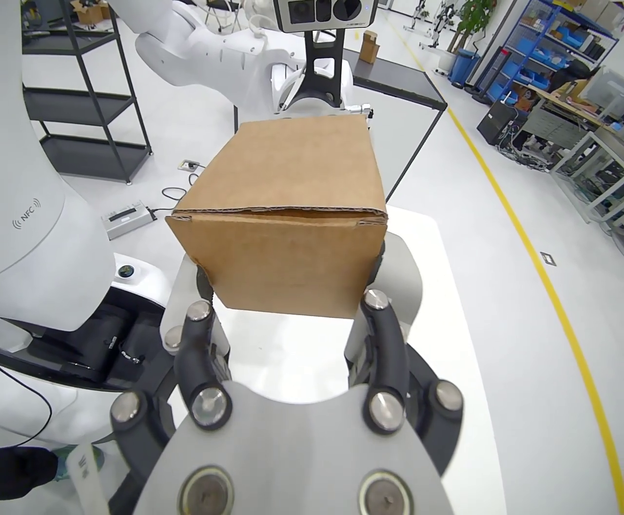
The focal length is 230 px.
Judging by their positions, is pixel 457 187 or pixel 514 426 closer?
pixel 514 426

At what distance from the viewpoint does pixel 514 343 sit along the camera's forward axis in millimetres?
1274

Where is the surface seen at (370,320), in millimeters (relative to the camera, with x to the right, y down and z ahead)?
(24, 23, 78)

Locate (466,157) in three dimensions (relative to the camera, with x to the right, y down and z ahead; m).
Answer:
(1.854, -1.055, 2.451)

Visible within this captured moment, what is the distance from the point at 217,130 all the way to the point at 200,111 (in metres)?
0.339

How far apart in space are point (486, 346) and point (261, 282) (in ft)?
5.348

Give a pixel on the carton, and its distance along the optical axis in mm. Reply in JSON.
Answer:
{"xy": [282, 243], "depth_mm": 96}

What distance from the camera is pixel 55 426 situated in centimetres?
55.4

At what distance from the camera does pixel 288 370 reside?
42.1 cm

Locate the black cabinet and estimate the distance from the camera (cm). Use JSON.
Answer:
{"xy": [400, 89], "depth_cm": 74.7}

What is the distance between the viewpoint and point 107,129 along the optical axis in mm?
1055

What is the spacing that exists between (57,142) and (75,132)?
20.3 cm

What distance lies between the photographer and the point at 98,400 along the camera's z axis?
2.020ft

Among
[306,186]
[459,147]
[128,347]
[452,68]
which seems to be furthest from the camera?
[452,68]

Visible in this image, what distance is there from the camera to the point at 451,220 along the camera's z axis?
177.9 cm

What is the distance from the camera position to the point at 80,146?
55.49 inches

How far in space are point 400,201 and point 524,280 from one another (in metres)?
1.053

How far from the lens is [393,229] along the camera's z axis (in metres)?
0.668

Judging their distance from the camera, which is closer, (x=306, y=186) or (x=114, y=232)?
(x=306, y=186)
